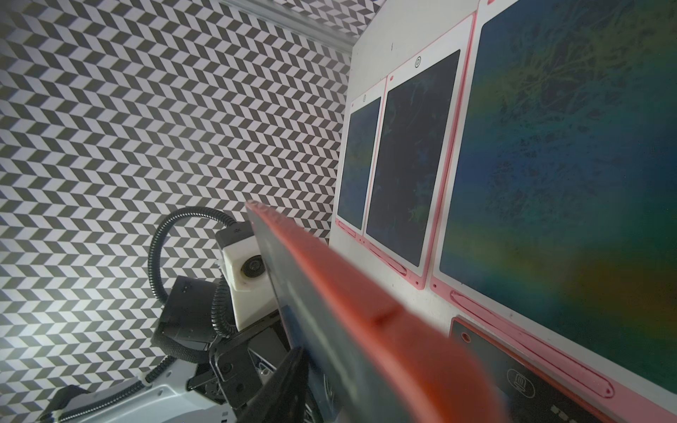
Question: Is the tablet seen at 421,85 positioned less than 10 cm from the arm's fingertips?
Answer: no

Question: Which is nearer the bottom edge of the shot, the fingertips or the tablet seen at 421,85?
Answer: the fingertips

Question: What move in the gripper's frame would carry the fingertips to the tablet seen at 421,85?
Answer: right 9.5 cm, then up 9.2 cm, then forward 28.2 cm

